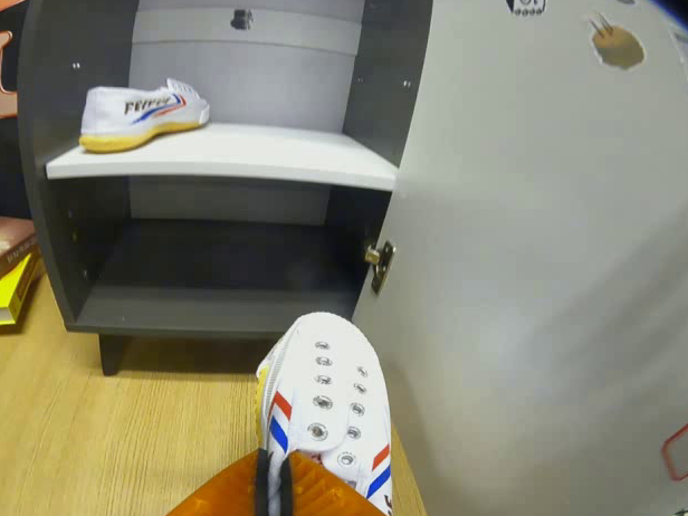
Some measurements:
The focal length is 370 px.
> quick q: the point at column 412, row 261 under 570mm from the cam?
yes
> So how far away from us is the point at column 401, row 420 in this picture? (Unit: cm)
33.9
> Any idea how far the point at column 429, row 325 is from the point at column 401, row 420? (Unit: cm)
12.7
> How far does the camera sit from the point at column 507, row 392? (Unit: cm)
21.4
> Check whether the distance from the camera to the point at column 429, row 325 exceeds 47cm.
no
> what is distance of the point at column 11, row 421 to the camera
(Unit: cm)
26.2
